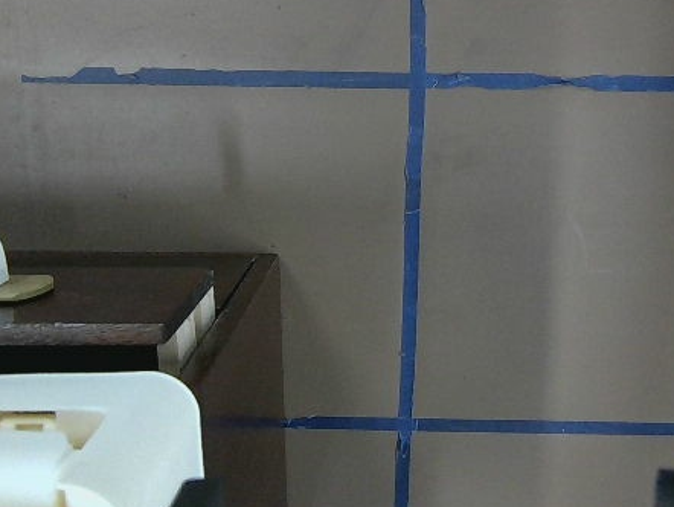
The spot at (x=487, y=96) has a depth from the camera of 0.44 meters.
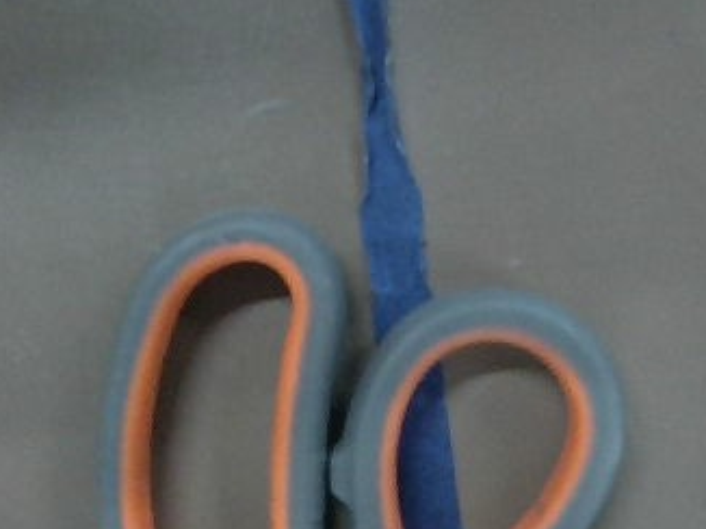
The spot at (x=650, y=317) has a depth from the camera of 0.16 meters.
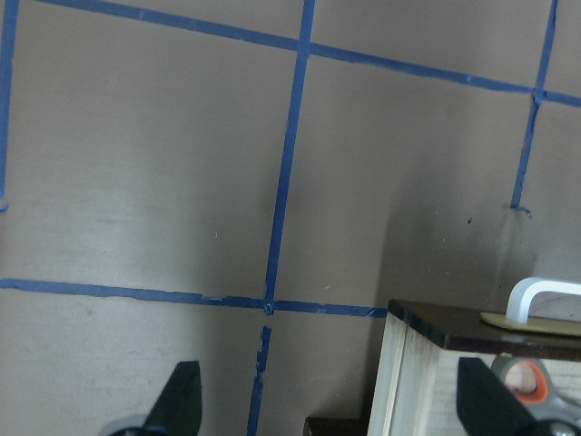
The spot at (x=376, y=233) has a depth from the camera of 0.41 meters.
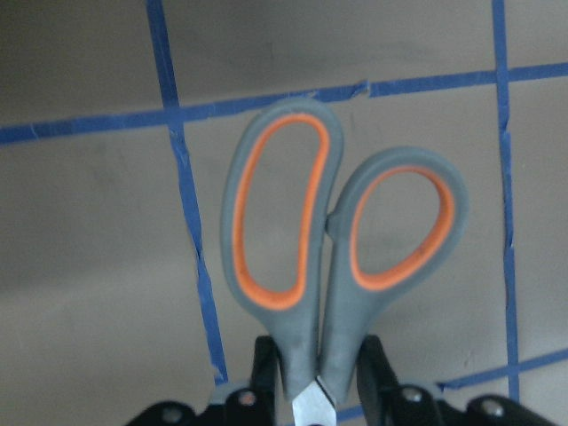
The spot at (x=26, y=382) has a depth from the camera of 0.27 meters.
